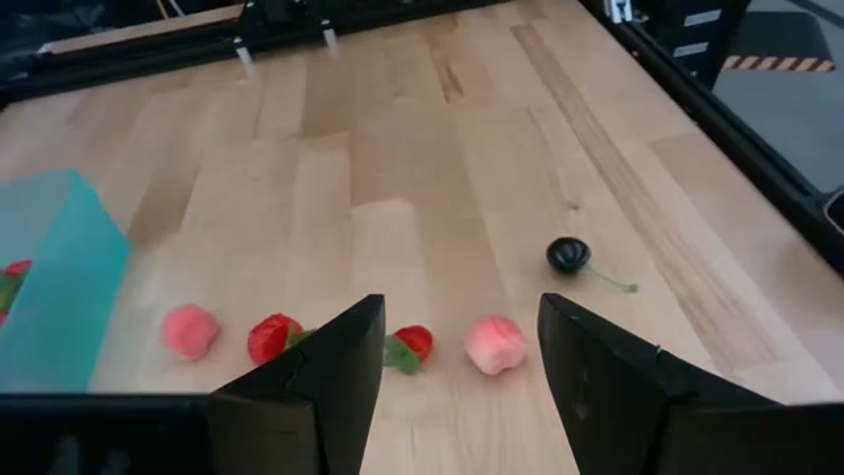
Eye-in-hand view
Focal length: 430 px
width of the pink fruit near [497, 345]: 30 millimetres
